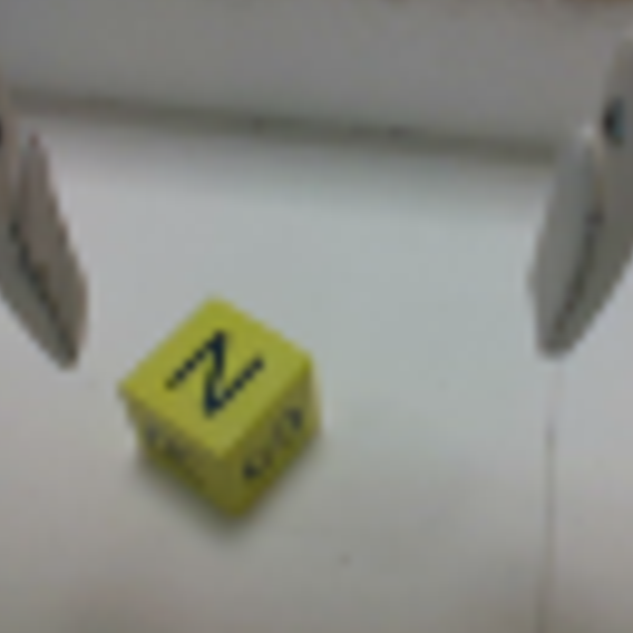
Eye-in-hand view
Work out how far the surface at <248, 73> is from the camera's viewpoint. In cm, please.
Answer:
approx. 32.7cm
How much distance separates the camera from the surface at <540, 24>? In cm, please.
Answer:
approx. 29.3cm
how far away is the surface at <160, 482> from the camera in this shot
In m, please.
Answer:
approx. 0.273m
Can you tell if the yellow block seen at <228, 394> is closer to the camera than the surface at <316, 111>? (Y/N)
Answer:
Y
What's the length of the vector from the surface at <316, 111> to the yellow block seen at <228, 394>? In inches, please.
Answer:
approx. 5.0in
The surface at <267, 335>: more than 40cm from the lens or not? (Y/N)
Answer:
N
